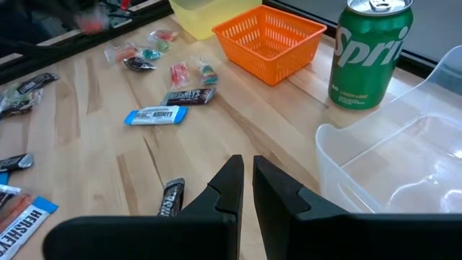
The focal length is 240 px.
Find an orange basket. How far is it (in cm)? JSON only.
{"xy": [268, 39], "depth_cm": 44.0}
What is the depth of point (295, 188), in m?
0.074
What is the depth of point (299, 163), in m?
0.263
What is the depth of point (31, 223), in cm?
26.6
